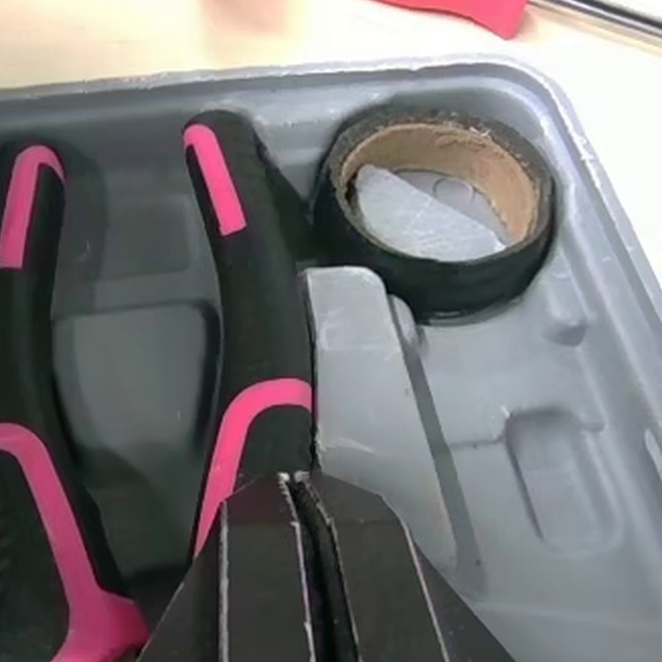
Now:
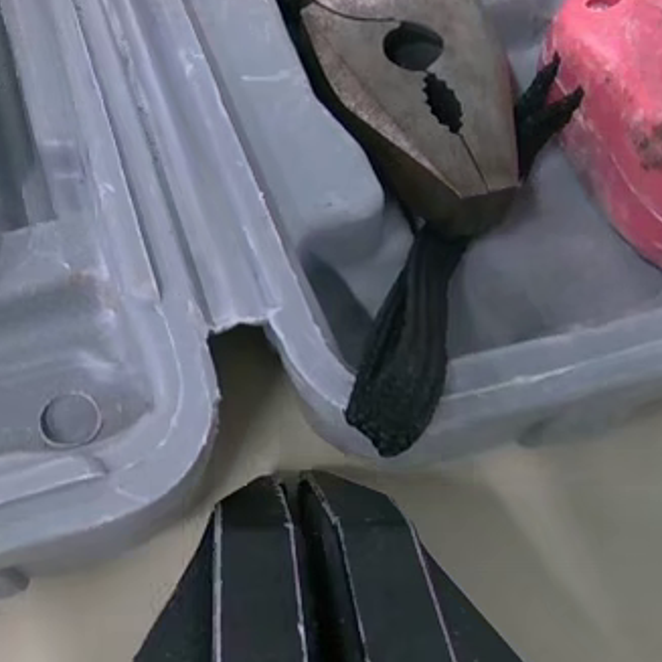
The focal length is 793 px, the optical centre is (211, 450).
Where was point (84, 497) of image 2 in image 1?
out of view
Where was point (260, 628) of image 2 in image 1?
on the gripper
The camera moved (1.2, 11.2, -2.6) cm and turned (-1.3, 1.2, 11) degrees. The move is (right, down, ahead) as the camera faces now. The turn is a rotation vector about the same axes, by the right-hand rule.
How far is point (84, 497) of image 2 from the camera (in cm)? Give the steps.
In image 1: out of view, so can't triangulate
Estimated depth ≈ 8.5 cm
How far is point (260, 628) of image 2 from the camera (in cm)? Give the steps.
In image 1: it moves with the camera, so can't triangulate
Estimated depth ≈ 6.6 cm
